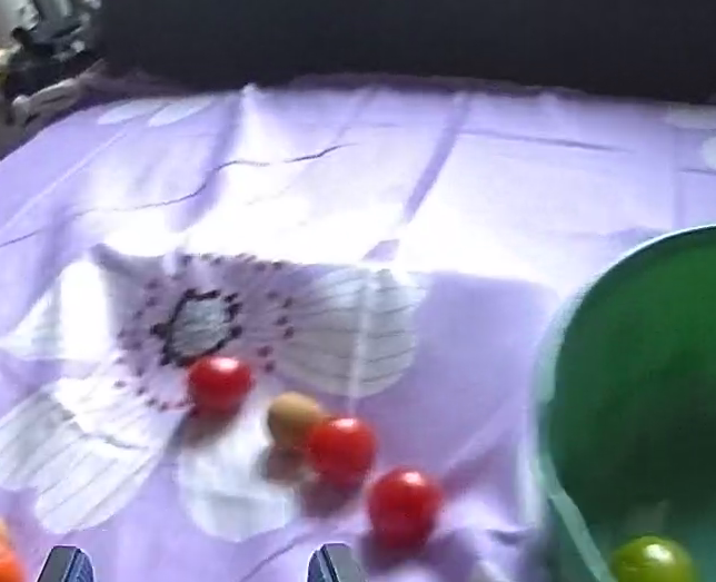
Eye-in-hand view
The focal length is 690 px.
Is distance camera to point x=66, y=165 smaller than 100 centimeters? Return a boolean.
true
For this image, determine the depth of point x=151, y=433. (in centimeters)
around 30.6 centimeters
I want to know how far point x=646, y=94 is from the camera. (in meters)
around 0.563 meters
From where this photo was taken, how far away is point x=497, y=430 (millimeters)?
around 251 millimeters
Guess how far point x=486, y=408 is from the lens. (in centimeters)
around 26.6 centimeters
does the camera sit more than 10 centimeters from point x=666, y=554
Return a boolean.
true
